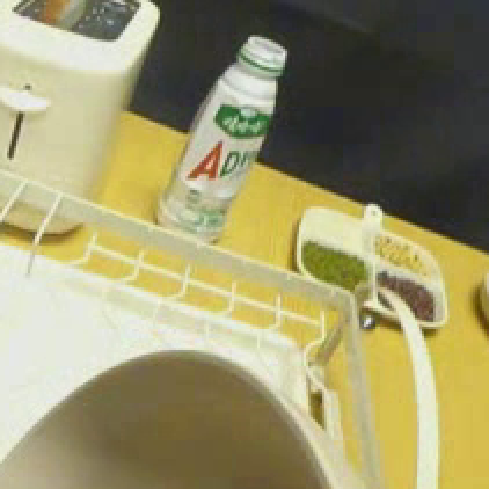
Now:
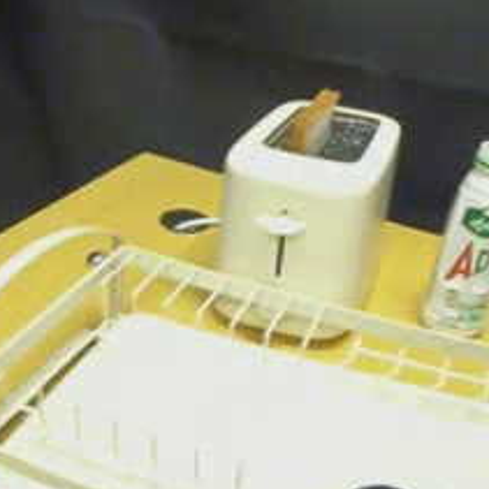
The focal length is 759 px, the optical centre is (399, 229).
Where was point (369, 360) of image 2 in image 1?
[105, 260]
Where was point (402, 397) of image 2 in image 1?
[139, 305]
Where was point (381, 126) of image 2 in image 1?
[140, 9]
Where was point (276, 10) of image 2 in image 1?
out of view
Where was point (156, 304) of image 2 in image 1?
out of view
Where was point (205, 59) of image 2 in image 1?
out of view
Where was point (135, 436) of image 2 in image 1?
out of view
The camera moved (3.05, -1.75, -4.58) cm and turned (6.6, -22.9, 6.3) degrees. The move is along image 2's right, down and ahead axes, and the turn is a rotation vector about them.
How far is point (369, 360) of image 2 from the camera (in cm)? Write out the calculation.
Match in image 1: (105, 260)
Lens distortion: too large to triangulate
Depth by eye ~ 59.4 cm
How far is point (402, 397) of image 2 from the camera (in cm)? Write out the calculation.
Match in image 1: (139, 305)
Lens distortion: too large to triangulate
Depth by eye ~ 55.2 cm
